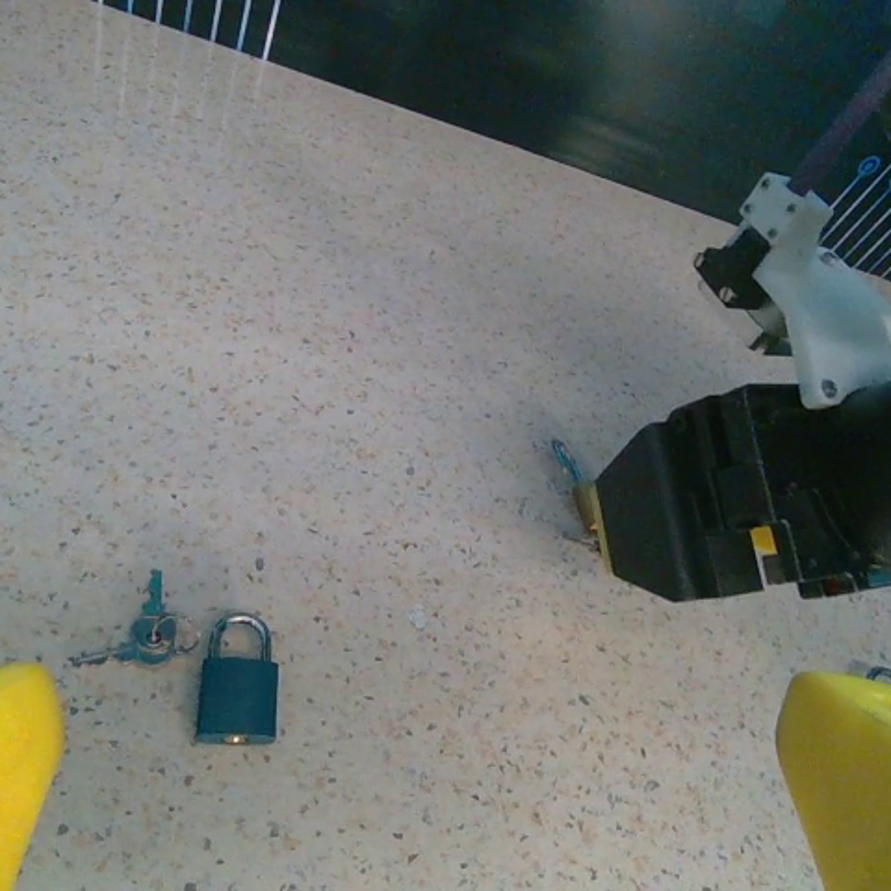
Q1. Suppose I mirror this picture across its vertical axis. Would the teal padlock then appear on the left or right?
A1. right

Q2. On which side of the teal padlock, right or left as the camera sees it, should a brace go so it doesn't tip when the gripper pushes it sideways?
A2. left

